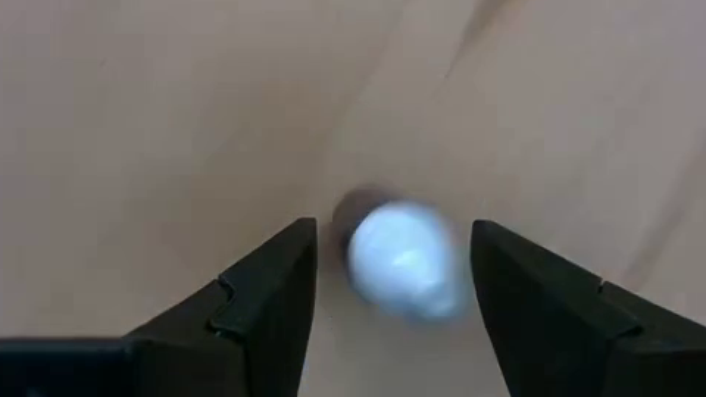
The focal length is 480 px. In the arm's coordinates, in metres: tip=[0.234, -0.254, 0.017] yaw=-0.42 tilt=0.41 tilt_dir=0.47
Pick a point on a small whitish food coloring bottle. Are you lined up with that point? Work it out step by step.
Small whitish food coloring bottle: pixel (400, 258)
Going straight down, the gripper lands at: (403, 244)
Gap right in the picture ≈ -0.002 m
Gap up in the picture ≈ -0.002 m
Picture right, in the arm's axes = (cos(yaw), sin(yaw)) = (cos(-0.42), sin(-0.42)) = (0.913, -0.408)
Picture up, in the arm's axes = (-sin(yaw), cos(yaw)) = (0.408, 0.913)
Move = gap right × picture right + gap up × picture up = -0.002 × (0.913, -0.408) + (-0.002) × (0.408, 0.913) = (-0.003, -0.001) m
Goal = tip + move = (0.234, -0.254) + (-0.003, -0.001) = (0.231, -0.255) m
Distance to move = √((-0.003)² + (-0.001)²) = 0.003 m
Lined up (within 0.02 m)? 0.003 < 0.02, so yes
